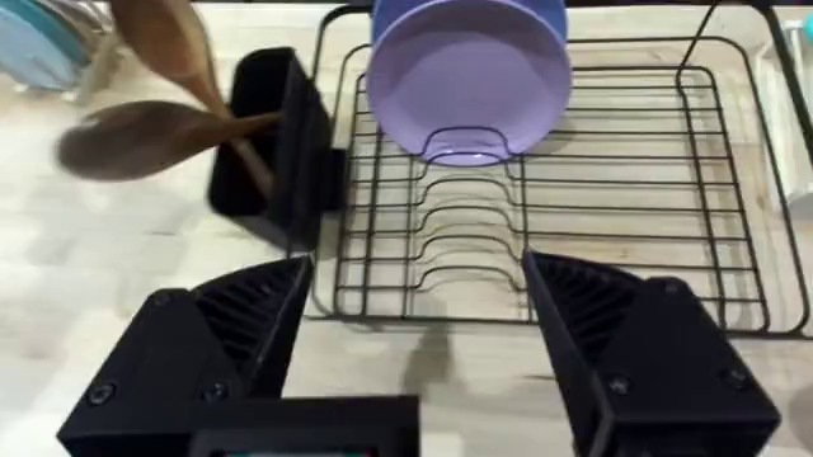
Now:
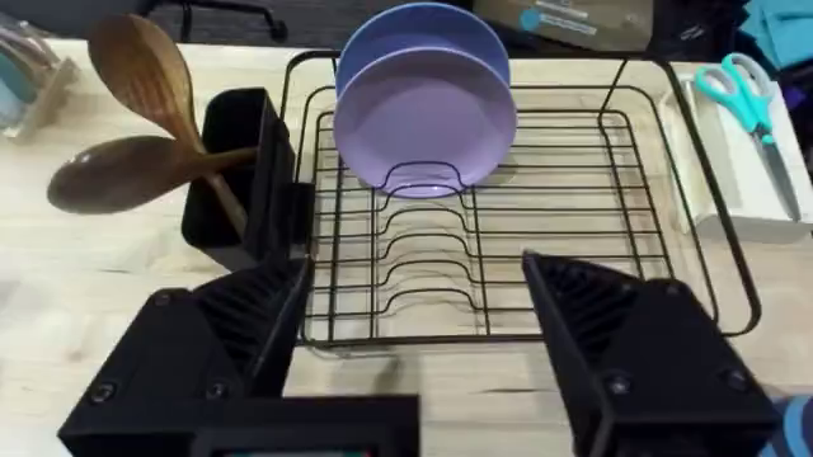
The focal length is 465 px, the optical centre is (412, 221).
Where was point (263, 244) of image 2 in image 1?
[288, 214]
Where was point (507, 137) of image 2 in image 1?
[560, 99]
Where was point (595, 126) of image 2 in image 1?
[672, 85]
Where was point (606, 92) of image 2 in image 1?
[688, 44]
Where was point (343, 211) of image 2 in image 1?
[381, 179]
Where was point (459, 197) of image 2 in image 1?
[505, 166]
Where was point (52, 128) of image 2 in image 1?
[107, 92]
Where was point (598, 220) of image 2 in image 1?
[668, 195]
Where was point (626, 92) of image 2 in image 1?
[714, 44]
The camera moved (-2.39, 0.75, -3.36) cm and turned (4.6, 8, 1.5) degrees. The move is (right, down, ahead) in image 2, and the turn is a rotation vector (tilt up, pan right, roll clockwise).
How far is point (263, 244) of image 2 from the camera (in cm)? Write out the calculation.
Same point in image 1: (288, 214)
Lens distortion: small
With the camera's turn undone = (288, 214) rotated by (-4.6, -8, -1.5) degrees = (215, 256)
Shift in x = 215 - 263 = -48 px
Pixels from centre = 215 - 412 = -197 px
Depth = (focal length * move right - pixels from centre * move ahead) / shift = (465 * (-2.39) - (-197) * (-3.36)) / (-48) = (-1111.35 - 661.92) / (-48) = -1773.27 / (-48) = 36.9 cm
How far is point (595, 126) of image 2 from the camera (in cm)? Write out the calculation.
Same point in image 1: (672, 85)
Lens distortion: small
With the camera's turn undone = (672, 85) rotated by (-4.6, -8, -1.5) degrees = (586, 127)
Shift in x = 586 - 595 = -9 px, too small to triangulate
Estimated depth ~ 56.0 cm
